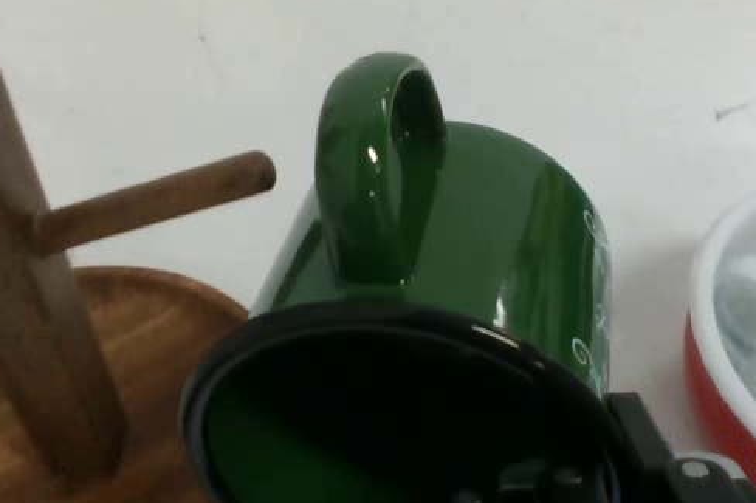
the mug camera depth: 17.4 cm
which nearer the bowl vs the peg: the peg
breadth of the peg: 1.0 cm
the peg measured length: 6.7 cm
